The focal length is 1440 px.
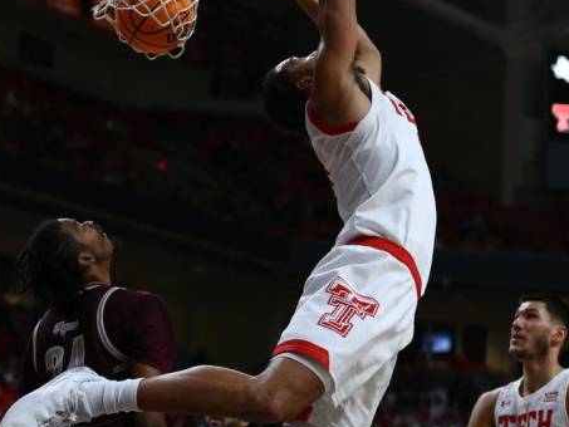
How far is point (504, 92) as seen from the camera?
96.1 ft

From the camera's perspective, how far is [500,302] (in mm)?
29599

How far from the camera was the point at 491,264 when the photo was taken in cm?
2674

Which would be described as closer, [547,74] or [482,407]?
[482,407]

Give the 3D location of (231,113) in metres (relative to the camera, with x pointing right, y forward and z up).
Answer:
(-1.15, 31.45, 2.18)

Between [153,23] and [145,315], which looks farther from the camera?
[153,23]

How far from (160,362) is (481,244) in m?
22.3

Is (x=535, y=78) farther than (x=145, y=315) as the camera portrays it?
Yes

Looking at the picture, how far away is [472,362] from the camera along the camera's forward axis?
29.6 meters

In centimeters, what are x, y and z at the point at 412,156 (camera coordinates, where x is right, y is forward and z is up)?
(47, 526, 21)

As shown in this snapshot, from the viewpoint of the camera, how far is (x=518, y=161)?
2878 cm

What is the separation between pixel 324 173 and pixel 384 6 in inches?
186

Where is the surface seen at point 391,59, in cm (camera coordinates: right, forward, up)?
(235, 3158, 339)

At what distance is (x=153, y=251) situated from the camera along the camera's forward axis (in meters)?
27.0

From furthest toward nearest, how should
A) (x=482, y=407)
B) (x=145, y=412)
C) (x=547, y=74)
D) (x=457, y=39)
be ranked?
1. (x=457, y=39)
2. (x=547, y=74)
3. (x=482, y=407)
4. (x=145, y=412)

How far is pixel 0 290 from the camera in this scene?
1049 inches

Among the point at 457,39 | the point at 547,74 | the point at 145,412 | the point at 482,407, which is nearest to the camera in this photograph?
the point at 145,412

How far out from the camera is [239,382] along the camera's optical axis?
477 cm

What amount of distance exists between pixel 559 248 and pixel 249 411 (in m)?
22.8

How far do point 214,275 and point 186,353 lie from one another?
71.0 inches

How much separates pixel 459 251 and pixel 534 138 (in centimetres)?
343

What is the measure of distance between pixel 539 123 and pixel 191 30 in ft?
72.6

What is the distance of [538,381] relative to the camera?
254 inches
